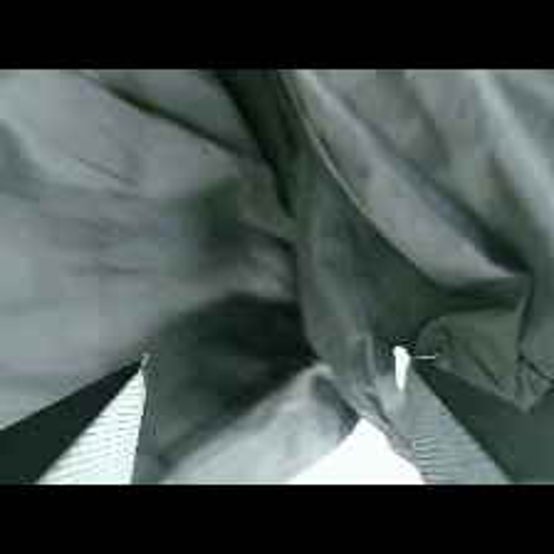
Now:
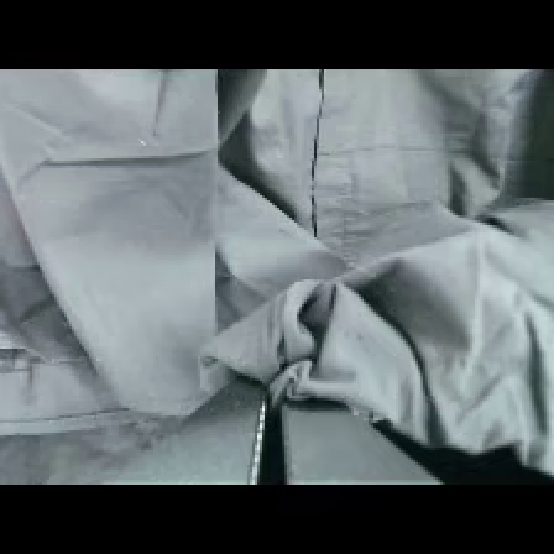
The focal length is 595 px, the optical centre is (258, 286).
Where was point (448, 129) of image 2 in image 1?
out of view
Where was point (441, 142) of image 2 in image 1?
out of view
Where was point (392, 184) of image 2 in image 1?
out of view
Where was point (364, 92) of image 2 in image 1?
out of view
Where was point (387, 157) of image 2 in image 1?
out of view
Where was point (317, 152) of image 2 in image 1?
out of view
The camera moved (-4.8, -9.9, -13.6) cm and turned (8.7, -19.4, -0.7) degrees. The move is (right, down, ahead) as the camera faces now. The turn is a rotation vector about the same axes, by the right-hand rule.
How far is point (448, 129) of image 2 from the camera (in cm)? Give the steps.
Same point in image 1: out of view, so can't triangulate
Depth by eye ~ 39.6 cm
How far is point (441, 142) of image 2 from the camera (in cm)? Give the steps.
Same point in image 1: out of view, so can't triangulate
Depth by eye ~ 39.6 cm
